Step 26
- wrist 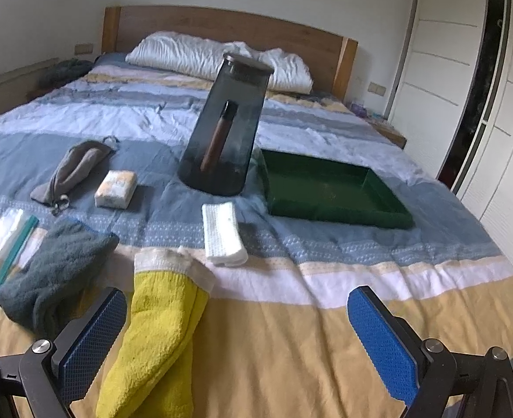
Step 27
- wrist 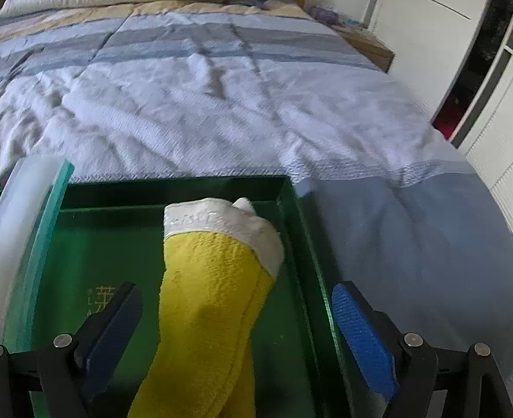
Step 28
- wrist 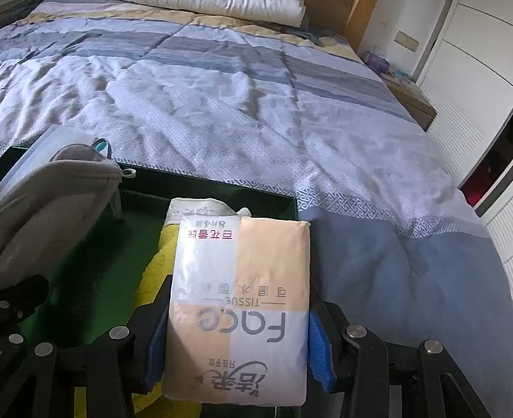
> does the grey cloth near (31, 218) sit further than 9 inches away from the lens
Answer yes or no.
no
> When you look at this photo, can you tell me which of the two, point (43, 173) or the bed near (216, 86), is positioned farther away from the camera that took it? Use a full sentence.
Comparing point (43, 173) with the bed near (216, 86), the object at greater depth is the bed near (216, 86).
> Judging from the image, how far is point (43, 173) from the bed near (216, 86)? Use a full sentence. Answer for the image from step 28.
The direct distance between point (43, 173) and the bed near (216, 86) works out to 13.7 inches.
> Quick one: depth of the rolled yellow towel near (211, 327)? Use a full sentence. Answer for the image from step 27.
Measured from the camera, the rolled yellow towel near (211, 327) is 5.2 inches away.
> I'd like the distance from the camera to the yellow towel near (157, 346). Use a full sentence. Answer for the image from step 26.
The estimated depth of the yellow towel near (157, 346) from the camera is 8.8 inches.
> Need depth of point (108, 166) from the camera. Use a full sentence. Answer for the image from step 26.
The distance between the lens and point (108, 166) is 20.2 inches.
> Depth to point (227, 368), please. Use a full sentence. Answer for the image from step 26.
The estimated depth of point (227, 368) from the camera is 9.9 inches.
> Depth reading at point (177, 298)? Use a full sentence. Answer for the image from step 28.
The scene depth at point (177, 298) is 3.6 inches.
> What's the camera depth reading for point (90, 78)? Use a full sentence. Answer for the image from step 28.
The distance between the lens and point (90, 78) is 14.8 inches.
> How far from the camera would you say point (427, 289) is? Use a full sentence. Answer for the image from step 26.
The camera sees point (427, 289) at a depth of 16.0 inches.
